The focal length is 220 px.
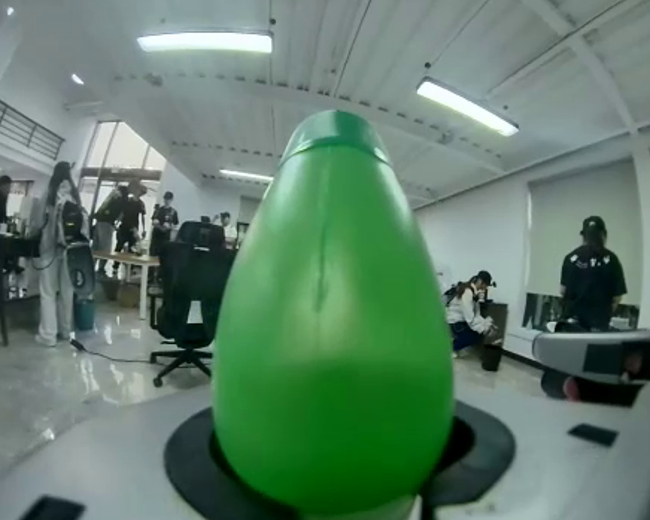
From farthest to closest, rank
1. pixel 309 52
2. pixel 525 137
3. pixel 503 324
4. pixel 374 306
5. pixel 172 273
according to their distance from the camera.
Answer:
pixel 503 324, pixel 525 137, pixel 309 52, pixel 172 273, pixel 374 306

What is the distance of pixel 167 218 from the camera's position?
12.482ft

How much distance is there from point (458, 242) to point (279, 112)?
3.766 meters

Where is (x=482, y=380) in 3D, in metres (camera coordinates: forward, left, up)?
(1.911, -1.650, -1.298)

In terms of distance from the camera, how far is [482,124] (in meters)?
2.094

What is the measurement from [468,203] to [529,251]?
5.048ft

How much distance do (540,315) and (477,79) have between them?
2980 mm

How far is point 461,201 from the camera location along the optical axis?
12.699 ft

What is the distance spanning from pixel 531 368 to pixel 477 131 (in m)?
3.131

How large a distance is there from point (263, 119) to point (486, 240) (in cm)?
399.3

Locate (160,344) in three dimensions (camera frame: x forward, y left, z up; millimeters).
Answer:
(1891, 1632, -842)

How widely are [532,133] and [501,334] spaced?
2.763m

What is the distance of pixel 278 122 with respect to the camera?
2.885 metres

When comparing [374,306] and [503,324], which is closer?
[374,306]

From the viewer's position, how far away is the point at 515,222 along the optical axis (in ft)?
8.968

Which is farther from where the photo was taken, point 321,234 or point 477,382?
point 477,382

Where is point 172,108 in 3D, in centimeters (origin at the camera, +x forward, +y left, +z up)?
(251.9, 221.8, 216.2)

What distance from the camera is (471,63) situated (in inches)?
53.06

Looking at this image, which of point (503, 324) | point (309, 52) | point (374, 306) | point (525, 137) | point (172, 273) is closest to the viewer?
point (374, 306)

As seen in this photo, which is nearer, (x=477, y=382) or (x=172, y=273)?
(x=172, y=273)

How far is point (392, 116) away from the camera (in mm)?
2346

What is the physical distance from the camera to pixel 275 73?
1941 mm

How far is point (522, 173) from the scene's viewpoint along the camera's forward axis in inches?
101.60
